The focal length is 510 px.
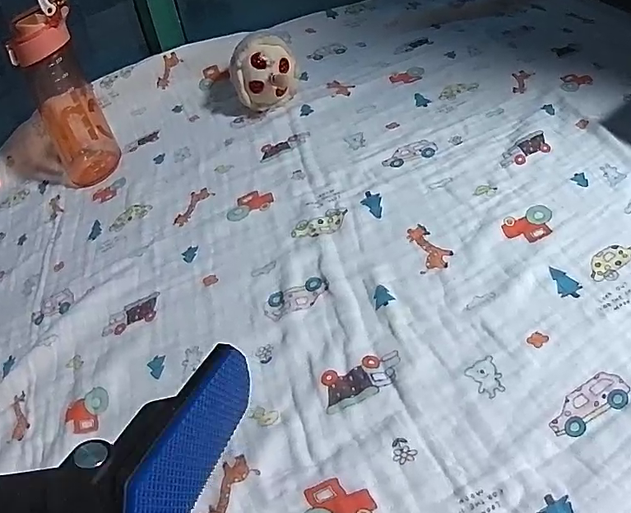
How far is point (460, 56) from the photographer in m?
0.574

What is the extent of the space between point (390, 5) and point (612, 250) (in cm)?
54.7

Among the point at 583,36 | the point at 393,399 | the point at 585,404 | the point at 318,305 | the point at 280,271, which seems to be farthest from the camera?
the point at 583,36

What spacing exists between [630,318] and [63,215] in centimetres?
56.3

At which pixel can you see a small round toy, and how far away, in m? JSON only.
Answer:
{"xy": [263, 74], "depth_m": 0.534}

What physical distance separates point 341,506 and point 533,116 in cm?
39.3

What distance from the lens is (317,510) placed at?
0.259 m

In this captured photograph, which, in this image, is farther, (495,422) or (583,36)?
(583,36)

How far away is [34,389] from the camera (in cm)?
37.0

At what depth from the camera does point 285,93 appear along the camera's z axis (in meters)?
0.568

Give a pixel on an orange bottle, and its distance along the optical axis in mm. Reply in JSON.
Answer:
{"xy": [67, 106], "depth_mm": 499}

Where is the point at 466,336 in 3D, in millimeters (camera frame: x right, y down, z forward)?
(94, 52, 311)

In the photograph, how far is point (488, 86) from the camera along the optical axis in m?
0.510

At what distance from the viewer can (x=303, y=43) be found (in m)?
0.674

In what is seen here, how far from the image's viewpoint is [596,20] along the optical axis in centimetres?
58.0

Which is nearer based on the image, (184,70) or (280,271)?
(280,271)

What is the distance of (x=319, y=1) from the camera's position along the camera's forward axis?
0.704 meters

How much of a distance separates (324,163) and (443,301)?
0.202m

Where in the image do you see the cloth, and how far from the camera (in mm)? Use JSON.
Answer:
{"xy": [451, 239], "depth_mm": 371}

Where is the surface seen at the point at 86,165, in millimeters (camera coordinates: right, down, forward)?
(-274, -97, 548)
